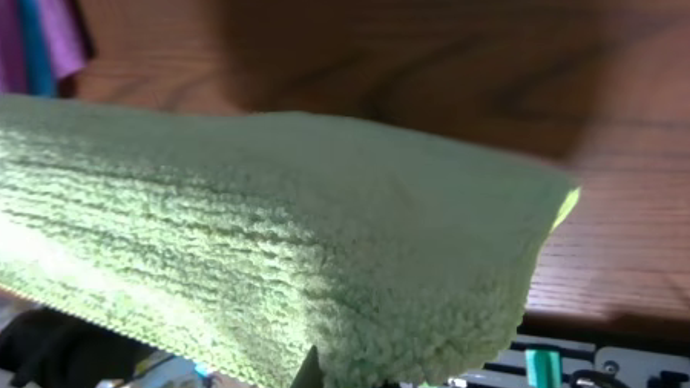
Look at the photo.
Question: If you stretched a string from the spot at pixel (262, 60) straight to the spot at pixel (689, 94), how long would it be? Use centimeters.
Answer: 30 centimeters

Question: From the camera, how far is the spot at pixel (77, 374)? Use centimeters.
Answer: 38 centimeters

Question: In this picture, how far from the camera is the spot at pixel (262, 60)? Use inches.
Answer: 16 inches

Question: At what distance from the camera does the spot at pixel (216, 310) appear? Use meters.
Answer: 0.12 meters

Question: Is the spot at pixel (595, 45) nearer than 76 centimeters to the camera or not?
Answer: Yes

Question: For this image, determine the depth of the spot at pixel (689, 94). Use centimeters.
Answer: 29 centimeters

